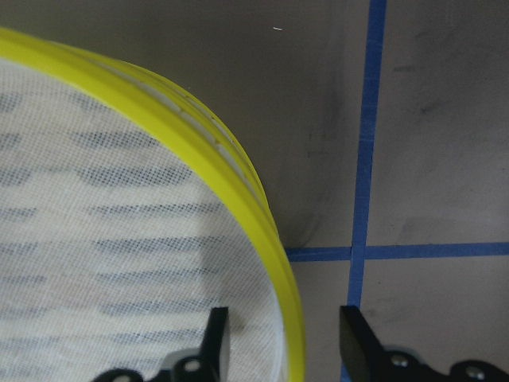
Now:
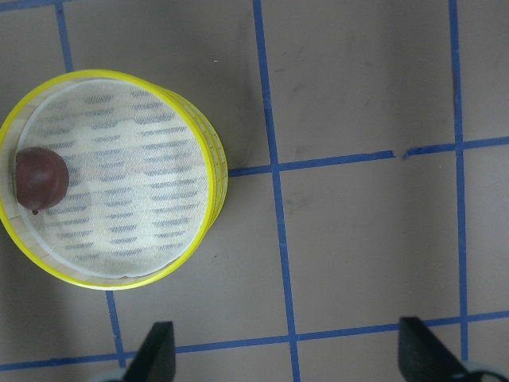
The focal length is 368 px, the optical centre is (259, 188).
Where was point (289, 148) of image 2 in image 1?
[390, 220]
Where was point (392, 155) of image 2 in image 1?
out of view
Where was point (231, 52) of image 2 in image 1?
[313, 13]
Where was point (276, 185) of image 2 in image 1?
[354, 284]
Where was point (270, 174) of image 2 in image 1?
[348, 263]
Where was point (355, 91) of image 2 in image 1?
out of view
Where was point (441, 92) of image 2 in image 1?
out of view
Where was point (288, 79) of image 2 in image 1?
[416, 89]
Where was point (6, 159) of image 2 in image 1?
out of view
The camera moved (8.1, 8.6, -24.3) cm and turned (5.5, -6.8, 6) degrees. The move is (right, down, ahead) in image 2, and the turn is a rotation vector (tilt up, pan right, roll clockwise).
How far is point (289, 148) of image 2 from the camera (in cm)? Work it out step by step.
Match in image 1: (390, 220)
Lens distortion: small
Without the rotation = (390, 220) rotated by (-5.5, 6.8, -6) degrees = (448, 241)
Disparity in x = 448 - 289 = 159 px
Pixels from centre = 448 - 259 = 189 px
Depth = (focal length * move right - pixels from centre * move ahead) / disparity = (368 * 8.1 - 189 * (-24.3)) / 159 = (2980.8 - (-4592.7)) / 159 = 7573.5 / 159 = 47.6 cm
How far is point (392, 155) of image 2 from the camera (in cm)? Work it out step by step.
Match in image 1: out of view, so can't triangulate
Depth by eye ~ 47.6 cm
